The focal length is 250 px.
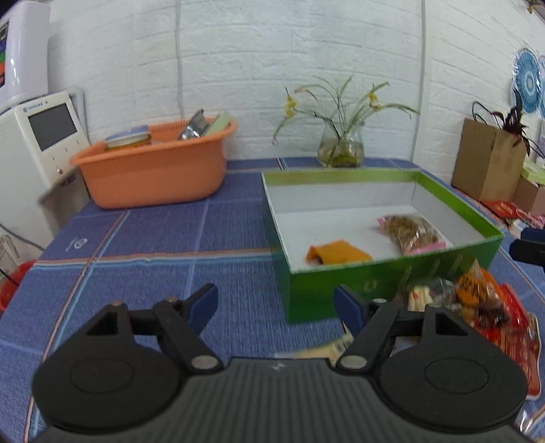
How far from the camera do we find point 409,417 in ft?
0.122

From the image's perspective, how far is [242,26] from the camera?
458mm

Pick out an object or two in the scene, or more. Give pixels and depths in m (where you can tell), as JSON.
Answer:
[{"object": "green box", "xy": [340, 279]}, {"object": "orange tub", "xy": [153, 170], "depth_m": 0.364}, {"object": "orange packet", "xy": [337, 253], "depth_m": 0.281}]

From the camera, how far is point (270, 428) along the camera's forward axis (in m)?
0.038

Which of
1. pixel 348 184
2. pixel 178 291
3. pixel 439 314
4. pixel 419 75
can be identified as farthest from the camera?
pixel 419 75

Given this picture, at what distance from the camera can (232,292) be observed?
0.839 feet

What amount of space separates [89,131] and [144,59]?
251mm

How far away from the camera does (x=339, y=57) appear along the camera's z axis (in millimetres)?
525

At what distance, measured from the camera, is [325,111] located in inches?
23.64

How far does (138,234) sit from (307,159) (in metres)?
0.454

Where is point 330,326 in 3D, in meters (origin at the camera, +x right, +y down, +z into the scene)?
(0.046, 0.093, 0.220)

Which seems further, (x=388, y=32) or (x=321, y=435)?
(x=388, y=32)

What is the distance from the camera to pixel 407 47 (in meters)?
0.511

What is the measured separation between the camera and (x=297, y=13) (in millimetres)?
451

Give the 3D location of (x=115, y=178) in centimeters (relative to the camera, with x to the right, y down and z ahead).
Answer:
(-28.1, -8.1, 36.1)

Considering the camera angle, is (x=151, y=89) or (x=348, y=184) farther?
(x=151, y=89)

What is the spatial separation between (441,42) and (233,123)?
0.676 m

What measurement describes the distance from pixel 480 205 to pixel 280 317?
0.749 m
